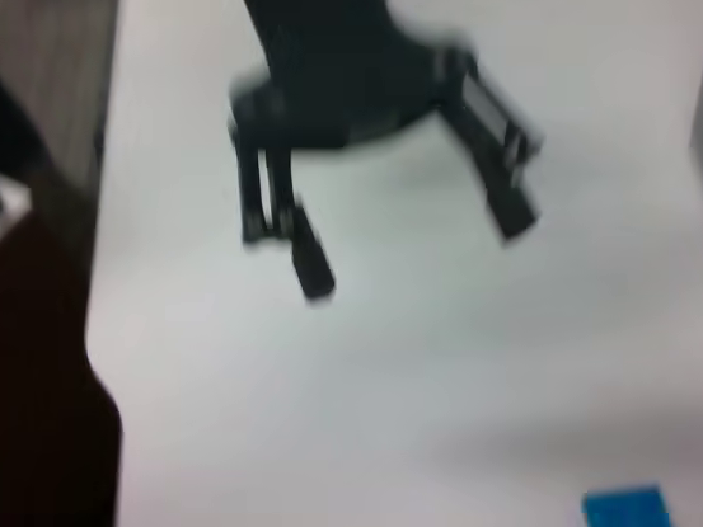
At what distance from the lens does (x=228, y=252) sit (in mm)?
460

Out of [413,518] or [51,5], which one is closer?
[413,518]

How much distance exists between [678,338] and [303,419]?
0.188 m

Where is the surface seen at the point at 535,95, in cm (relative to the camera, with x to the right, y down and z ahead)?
(12.0, -10.9, 50.2)

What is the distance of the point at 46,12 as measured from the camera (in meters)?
2.101

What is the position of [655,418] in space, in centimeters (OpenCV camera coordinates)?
(13.9, 7.1, 35.8)

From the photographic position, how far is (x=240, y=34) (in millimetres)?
596

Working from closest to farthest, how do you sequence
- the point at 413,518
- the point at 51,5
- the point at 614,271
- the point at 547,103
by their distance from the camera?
the point at 413,518
the point at 614,271
the point at 547,103
the point at 51,5

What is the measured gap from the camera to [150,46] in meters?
0.606

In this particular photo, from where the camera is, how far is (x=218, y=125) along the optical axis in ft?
1.752

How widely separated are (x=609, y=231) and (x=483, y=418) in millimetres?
133

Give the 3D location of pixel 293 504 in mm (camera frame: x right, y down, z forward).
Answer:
(-27, 112, 360)

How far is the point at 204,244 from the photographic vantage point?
0.467 meters

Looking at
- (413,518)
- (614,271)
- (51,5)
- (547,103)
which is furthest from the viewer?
(51,5)

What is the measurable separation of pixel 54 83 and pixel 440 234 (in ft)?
5.580

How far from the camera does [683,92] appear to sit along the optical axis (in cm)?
48.2

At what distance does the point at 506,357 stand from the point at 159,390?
0.181m

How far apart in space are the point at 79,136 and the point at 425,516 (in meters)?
1.606

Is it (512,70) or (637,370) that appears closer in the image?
(637,370)

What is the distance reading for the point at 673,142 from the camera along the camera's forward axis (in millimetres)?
457

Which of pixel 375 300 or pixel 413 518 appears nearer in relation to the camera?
pixel 413 518

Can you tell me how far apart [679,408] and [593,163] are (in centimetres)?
16.1

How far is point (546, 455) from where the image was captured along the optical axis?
355 mm
